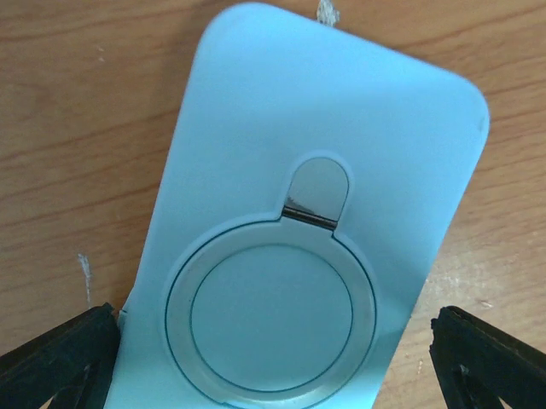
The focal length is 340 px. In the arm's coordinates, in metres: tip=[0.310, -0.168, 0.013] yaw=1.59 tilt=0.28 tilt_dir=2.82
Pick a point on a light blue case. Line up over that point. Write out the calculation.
Light blue case: at (325, 152)
Going straight down, the gripper lands at: (275, 327)
Offset right in the picture ~ 0.012 m
Offset up in the picture ~ 0.049 m
Picture right, in the arm's axes = (cos(yaw), sin(yaw)) = (cos(1.59), sin(1.59)) = (-0.019, 1.000)
Picture up, in the arm's axes = (-sin(yaw), cos(yaw)) = (-1.000, -0.019)
Move = offset right * picture right + offset up * picture up = 0.012 * (-0.019, 1.000) + 0.049 * (-1.000, -0.019) = (-0.049, 0.011) m
New position = tip + move = (0.310, -0.168) + (-0.049, 0.011) = (0.261, -0.157) m
Length of the move = sqrt((-0.049)**2 + 0.011**2) = 0.050 m
Lined up before moving (within 0.02 m)? 0.050 >= 0.02, so no
